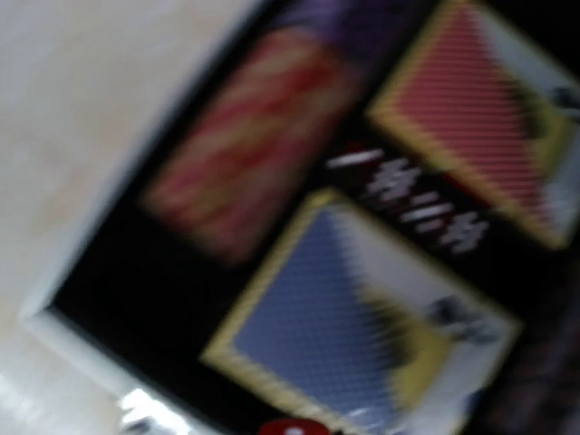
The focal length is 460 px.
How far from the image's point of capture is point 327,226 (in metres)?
0.152

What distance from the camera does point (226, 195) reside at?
5.20 inches

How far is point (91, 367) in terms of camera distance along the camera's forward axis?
0.537 ft

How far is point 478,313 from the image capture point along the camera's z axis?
0.154 meters

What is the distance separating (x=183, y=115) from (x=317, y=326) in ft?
0.266

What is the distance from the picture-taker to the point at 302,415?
14.5 centimetres

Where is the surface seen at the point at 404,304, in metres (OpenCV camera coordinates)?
(0.040, 0.029, 0.151)

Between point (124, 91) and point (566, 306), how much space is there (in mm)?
186

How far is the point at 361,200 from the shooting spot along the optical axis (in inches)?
6.18

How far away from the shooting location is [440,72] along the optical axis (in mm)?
159

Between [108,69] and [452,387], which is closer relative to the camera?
[452,387]

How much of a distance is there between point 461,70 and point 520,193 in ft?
0.165

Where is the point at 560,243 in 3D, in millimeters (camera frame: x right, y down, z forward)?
(103, 10, 158)

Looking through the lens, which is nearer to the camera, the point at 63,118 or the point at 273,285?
the point at 273,285

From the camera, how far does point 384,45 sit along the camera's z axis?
0.495 feet

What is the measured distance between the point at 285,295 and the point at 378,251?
0.112ft

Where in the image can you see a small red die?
[294, 426]
